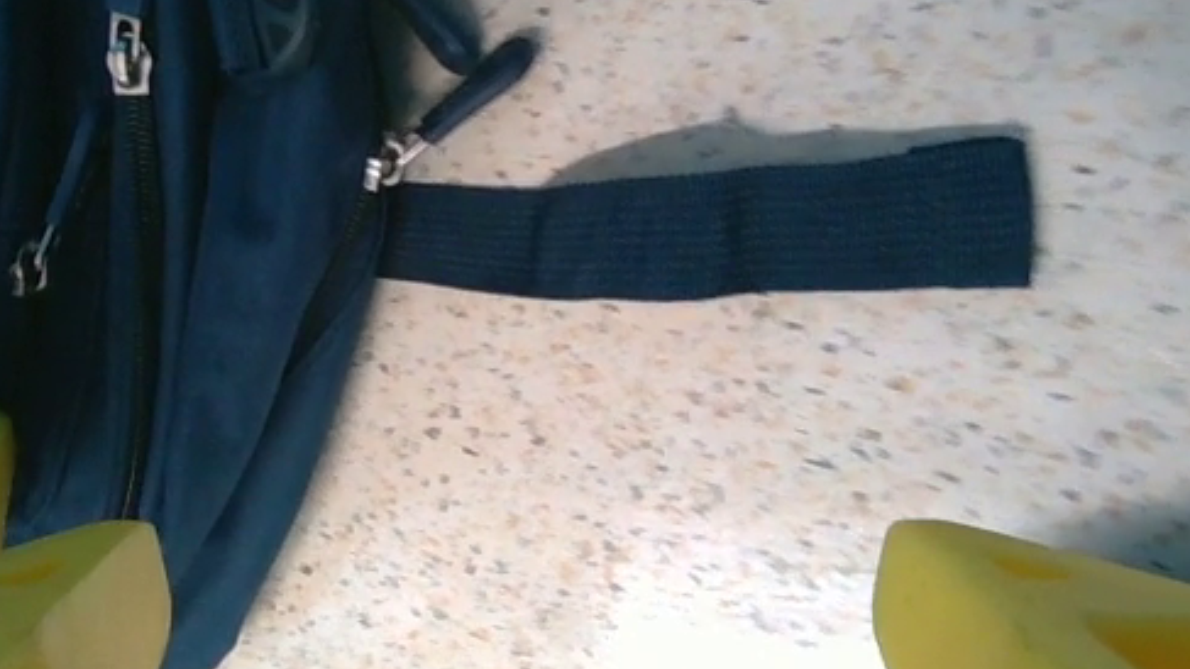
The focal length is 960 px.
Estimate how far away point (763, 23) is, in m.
0.18
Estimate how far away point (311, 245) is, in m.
0.20
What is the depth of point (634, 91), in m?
0.20
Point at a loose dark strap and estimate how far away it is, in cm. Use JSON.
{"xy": [722, 228], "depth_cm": 18.4}
